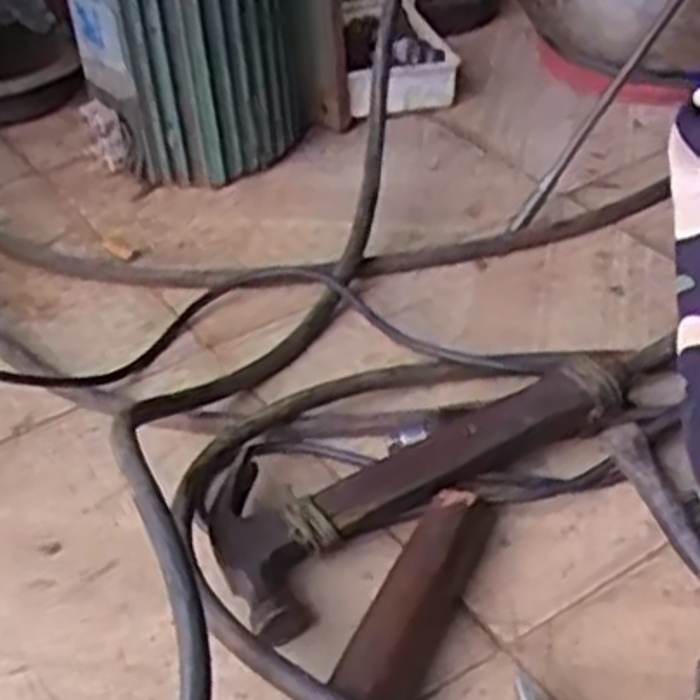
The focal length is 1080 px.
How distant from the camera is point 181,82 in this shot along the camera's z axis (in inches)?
32.60

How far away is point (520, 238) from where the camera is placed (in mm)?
770

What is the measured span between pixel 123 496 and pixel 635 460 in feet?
0.923

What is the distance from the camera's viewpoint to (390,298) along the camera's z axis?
2.364 feet

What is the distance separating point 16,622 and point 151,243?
1.174ft

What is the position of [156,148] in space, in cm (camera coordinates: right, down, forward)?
(-14.8, -15.3, 86.2)

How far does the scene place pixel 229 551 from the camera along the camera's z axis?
528 millimetres

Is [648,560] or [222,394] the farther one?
[222,394]

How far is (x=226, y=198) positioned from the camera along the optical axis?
86.5 cm

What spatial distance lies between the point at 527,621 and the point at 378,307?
0.272 metres

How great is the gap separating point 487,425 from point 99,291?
33.6cm

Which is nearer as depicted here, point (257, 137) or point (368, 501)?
point (368, 501)

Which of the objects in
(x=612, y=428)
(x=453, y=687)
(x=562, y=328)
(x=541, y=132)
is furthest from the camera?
(x=541, y=132)

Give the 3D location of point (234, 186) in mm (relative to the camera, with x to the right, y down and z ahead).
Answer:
(-90, -126, 874)

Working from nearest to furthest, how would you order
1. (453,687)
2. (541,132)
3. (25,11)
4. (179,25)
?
1. (453,687)
2. (179,25)
3. (541,132)
4. (25,11)

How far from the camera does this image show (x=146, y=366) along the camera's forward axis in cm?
69.4

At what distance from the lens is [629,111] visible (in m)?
0.887

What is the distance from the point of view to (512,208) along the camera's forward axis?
0.805m

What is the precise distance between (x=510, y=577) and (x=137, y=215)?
45.8cm

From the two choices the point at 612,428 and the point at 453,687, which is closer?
the point at 453,687

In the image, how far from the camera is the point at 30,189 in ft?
3.006

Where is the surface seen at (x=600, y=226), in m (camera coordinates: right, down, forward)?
(0.178, -0.086, 0.777)

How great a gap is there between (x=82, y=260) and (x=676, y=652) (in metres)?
0.520
